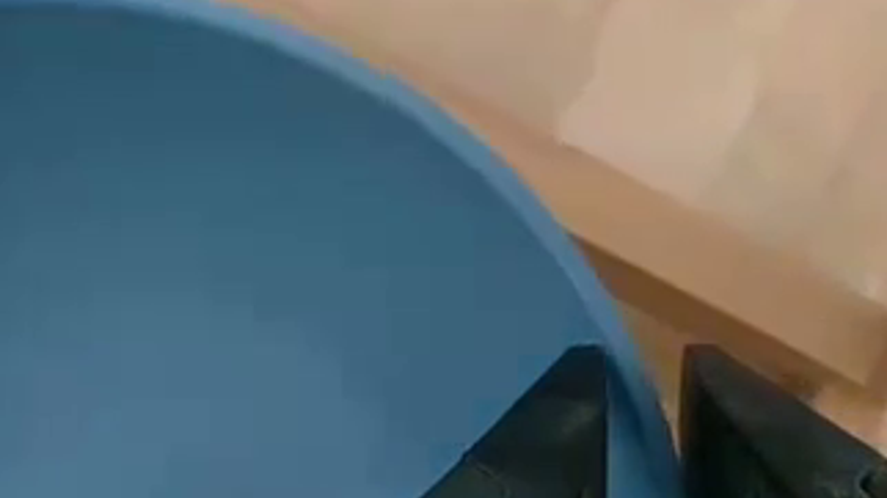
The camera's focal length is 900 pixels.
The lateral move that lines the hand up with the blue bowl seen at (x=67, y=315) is 3 inches left.
